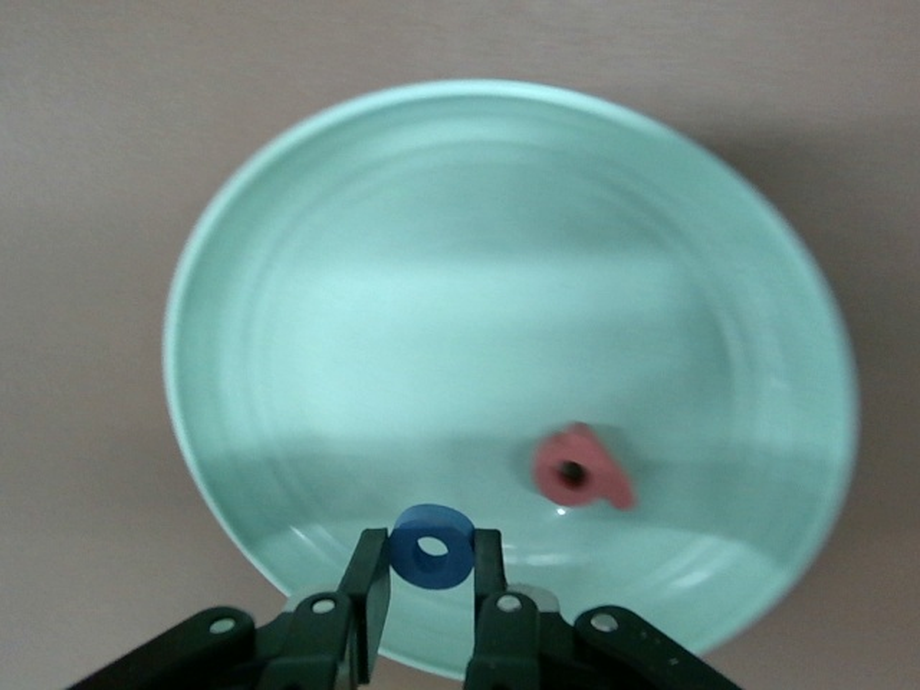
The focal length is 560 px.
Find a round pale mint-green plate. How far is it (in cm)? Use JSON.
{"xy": [431, 245], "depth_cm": 16.2}
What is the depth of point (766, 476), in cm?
16.0
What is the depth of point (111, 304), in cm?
20.0
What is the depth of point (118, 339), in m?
0.206
